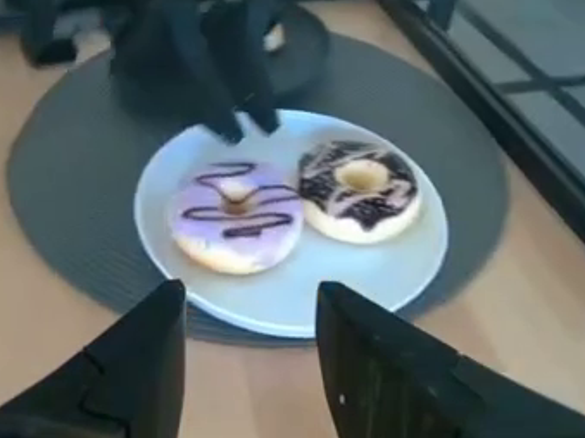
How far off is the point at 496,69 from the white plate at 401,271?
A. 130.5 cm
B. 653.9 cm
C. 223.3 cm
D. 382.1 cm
C.
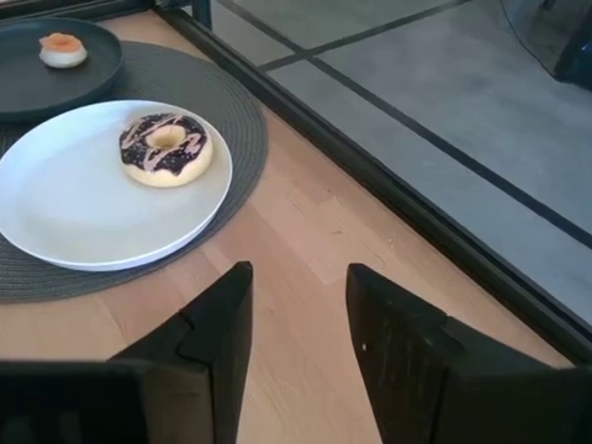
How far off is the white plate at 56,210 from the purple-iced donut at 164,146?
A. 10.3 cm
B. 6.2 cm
A.
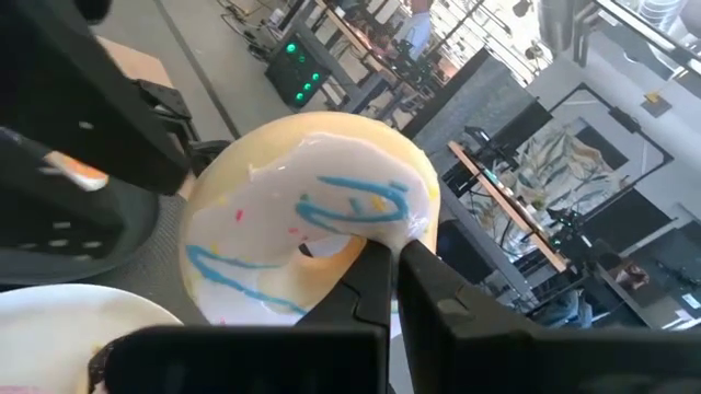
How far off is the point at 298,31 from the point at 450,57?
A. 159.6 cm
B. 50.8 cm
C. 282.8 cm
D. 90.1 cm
A.
